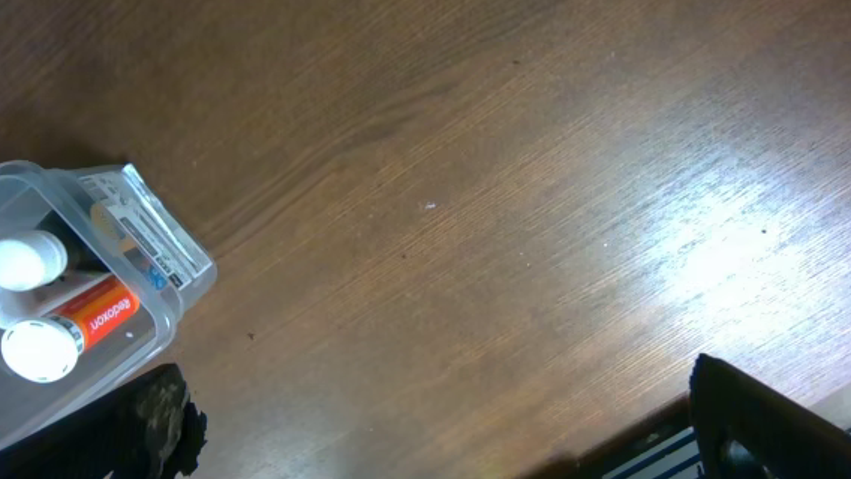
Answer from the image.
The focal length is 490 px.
Give me the side offset to the white cap seen at x=26, y=259, measured from the fingertips.
(1) 20.8cm right (2) 20.8cm left
Answer: 2
Along the approach axis, how far is the white cap seen at x=26, y=259 ahead of the jaws?
(1) 31.3cm (2) 66.9cm (3) 14.7cm (4) 142.7cm
Answer: 3
